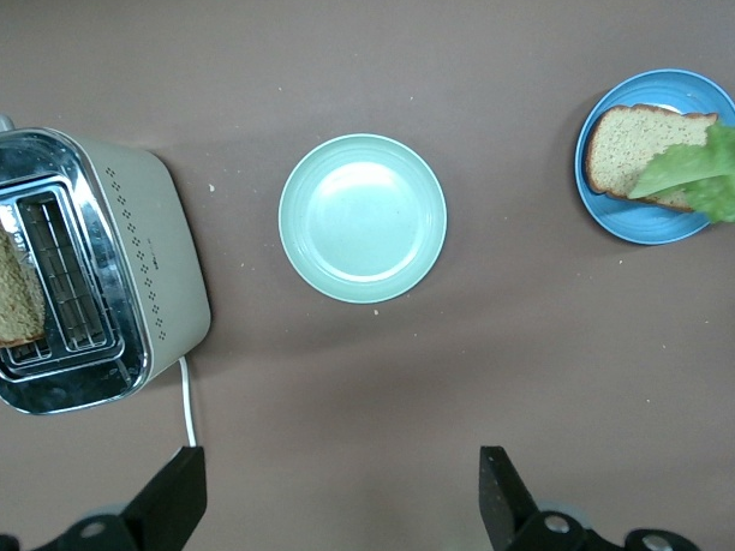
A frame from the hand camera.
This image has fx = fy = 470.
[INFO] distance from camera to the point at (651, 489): 622 mm
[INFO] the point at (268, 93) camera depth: 554 mm
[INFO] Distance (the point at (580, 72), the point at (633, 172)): 133 mm
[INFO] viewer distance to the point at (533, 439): 614 mm
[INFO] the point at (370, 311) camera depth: 592 mm
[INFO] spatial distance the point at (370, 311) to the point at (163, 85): 368 mm
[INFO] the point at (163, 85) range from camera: 554 mm
